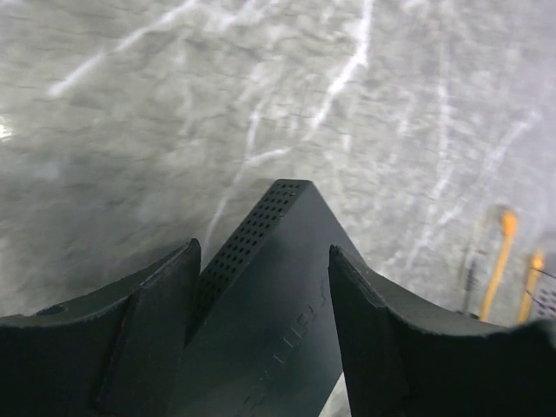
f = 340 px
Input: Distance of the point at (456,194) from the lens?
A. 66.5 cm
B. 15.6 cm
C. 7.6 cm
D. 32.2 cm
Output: D. 32.2 cm
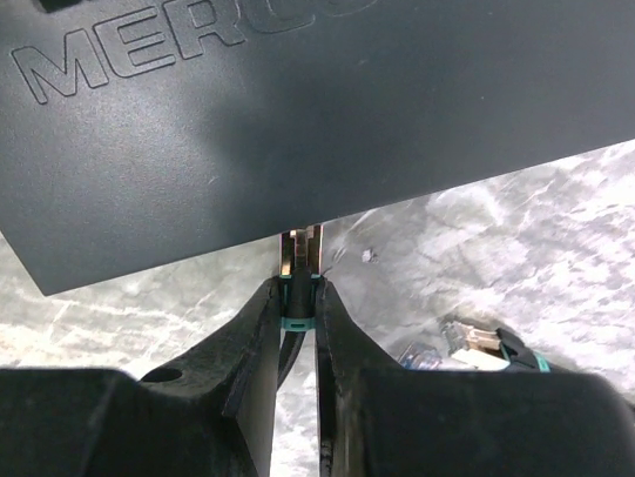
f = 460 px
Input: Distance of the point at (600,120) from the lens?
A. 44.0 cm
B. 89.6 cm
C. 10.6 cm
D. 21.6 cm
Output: C. 10.6 cm
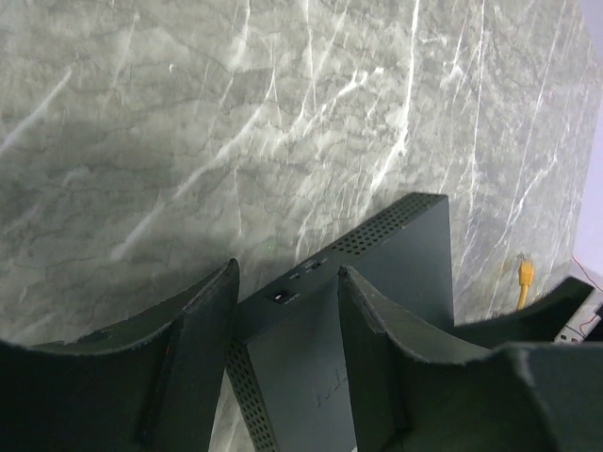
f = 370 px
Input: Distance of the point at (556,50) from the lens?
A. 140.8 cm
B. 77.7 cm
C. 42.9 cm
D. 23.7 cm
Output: C. 42.9 cm
